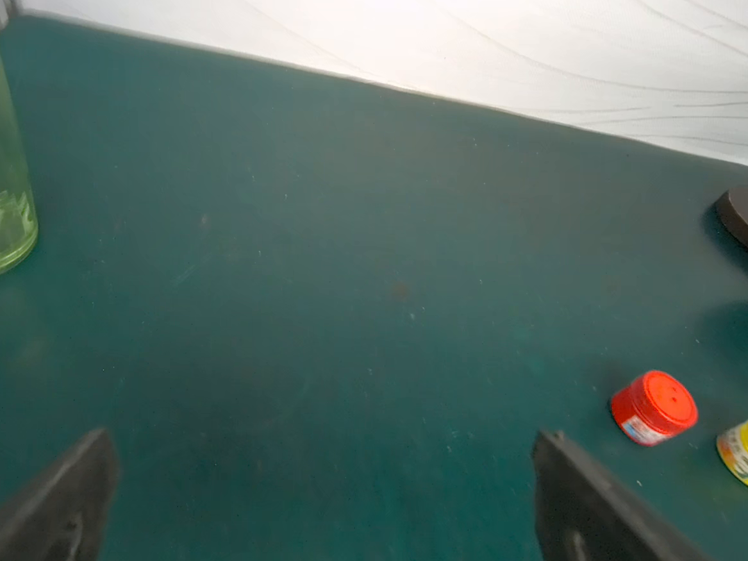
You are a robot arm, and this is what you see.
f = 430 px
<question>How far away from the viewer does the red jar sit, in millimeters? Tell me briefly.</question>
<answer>Roughly 258 millimeters from the viewpoint.</answer>
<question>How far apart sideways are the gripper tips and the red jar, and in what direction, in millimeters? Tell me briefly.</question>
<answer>Best guess: 196 millimeters right.</answer>
